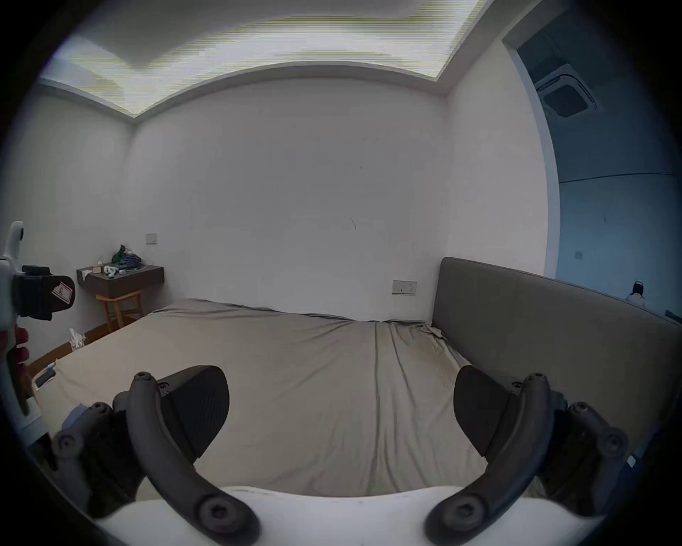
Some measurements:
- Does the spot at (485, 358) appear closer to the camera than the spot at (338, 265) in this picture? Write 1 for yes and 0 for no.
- 1
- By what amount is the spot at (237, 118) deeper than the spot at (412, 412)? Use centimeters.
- 59 centimeters.
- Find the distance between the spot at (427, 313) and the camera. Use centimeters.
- 142 centimeters.
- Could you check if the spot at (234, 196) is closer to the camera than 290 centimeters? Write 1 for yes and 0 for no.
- 1
